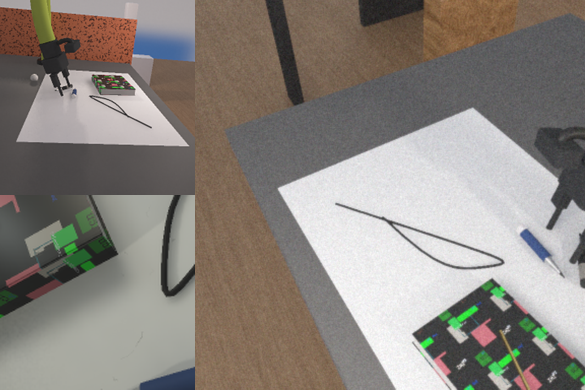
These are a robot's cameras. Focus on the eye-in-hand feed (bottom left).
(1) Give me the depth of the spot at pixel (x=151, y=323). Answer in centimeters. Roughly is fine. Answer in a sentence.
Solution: The distance from the camera to the spot at pixel (x=151, y=323) is 15 cm.
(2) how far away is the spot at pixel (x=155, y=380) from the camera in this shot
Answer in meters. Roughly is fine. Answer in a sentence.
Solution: The camera sees the spot at pixel (x=155, y=380) at a depth of 0.13 m.
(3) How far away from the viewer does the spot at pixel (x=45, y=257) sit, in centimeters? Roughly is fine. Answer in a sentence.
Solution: The spot at pixel (x=45, y=257) has a depth from the camera of 17 cm.
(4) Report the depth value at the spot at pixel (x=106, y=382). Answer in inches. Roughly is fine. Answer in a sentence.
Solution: The camera is separated from the spot at pixel (x=106, y=382) by 6 in.
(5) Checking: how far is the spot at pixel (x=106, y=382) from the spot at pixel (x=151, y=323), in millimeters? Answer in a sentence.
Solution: From the spot at pixel (x=106, y=382) to the spot at pixel (x=151, y=323) it is 41 mm.
